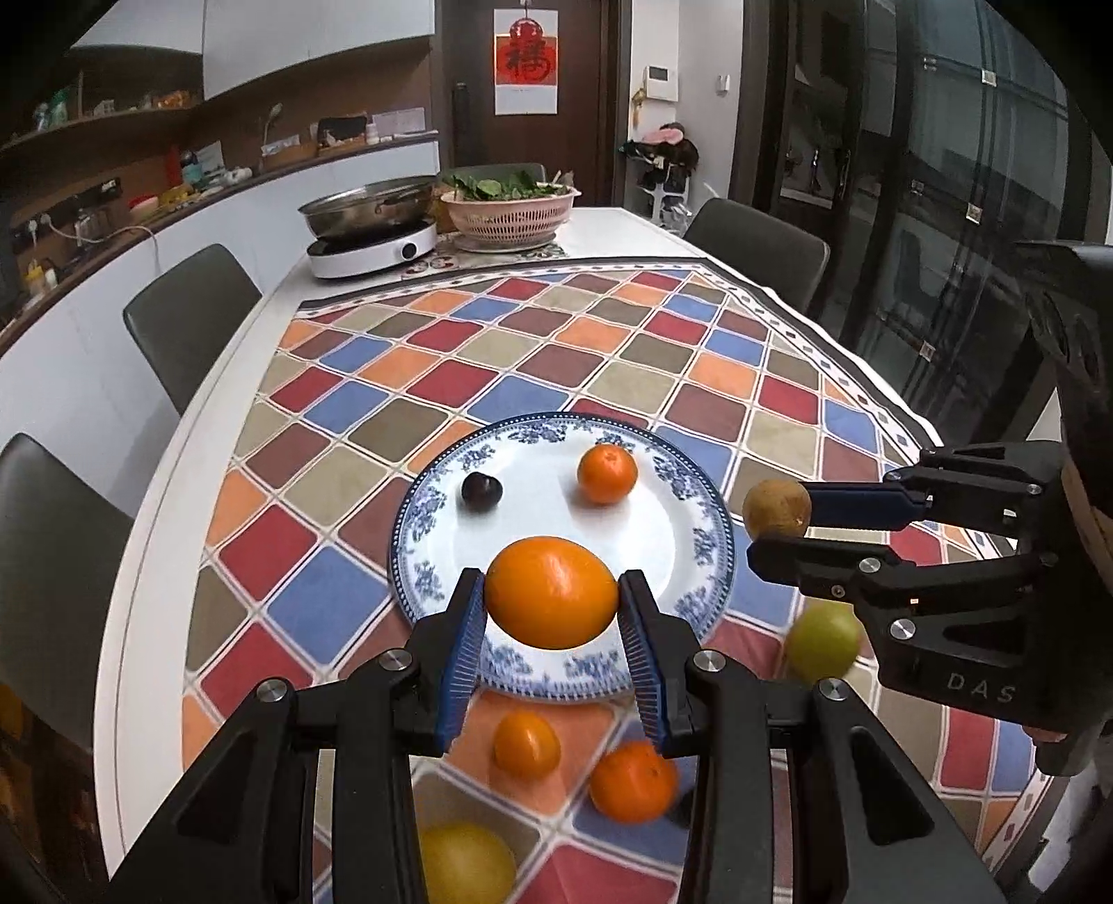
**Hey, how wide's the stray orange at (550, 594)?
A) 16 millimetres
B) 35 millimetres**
B) 35 millimetres

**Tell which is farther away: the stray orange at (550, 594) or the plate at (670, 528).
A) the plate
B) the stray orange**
A) the plate

